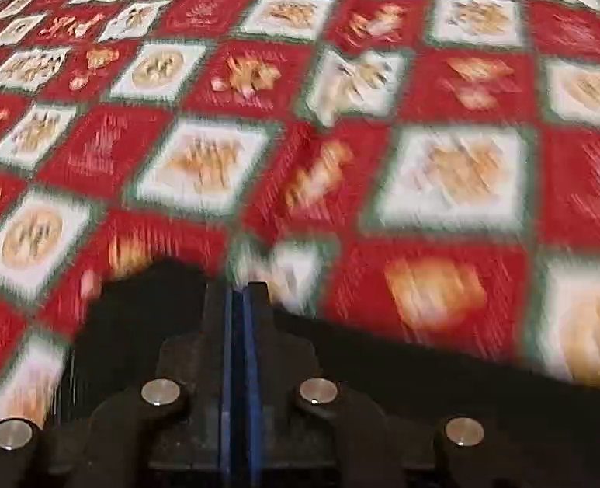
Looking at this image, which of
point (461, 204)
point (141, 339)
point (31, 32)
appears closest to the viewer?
point (141, 339)

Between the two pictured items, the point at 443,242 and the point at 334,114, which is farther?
the point at 334,114

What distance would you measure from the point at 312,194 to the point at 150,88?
0.203 metres

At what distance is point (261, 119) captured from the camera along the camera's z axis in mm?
338

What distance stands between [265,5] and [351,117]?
0.649 ft

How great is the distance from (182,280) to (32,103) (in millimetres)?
330

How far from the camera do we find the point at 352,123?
0.314m

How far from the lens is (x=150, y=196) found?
1.018ft

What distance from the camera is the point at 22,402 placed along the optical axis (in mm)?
229

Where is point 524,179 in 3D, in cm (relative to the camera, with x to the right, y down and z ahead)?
(12.2, -3.0, 23.8)

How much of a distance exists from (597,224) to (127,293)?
0.236 metres

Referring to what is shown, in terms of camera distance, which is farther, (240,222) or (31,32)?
(31,32)

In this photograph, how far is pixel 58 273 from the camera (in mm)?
280

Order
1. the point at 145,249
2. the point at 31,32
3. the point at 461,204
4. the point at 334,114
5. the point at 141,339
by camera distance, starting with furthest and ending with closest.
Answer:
the point at 31,32 → the point at 334,114 → the point at 145,249 → the point at 461,204 → the point at 141,339

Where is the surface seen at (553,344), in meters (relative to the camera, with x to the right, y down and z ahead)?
(0.104, 0.044, 0.173)

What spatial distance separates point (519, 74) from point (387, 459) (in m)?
0.315

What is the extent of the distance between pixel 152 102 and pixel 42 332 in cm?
21.4

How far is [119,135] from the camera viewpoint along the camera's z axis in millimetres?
357

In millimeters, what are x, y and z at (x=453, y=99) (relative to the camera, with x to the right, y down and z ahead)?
(107, -94, 303)

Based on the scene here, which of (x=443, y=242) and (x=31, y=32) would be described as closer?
(x=443, y=242)

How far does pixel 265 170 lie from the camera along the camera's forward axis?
1.009 feet

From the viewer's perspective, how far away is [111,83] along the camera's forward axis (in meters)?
0.406

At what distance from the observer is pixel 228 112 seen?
351mm
